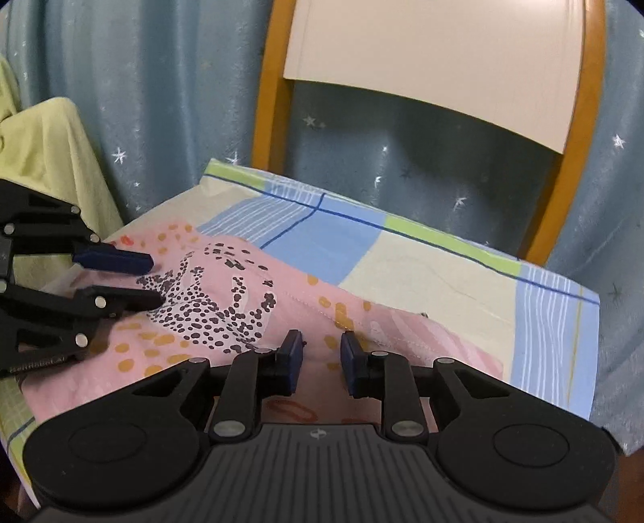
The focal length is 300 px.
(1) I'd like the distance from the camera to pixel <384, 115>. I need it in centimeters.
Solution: The camera is 32 cm from pixel <384, 115>.
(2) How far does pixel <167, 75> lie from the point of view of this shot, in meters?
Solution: Approximately 0.37 m.
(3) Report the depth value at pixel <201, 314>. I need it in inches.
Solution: 6 in or so.
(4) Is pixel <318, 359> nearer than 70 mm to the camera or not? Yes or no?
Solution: No.
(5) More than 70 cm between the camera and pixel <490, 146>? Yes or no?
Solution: No.
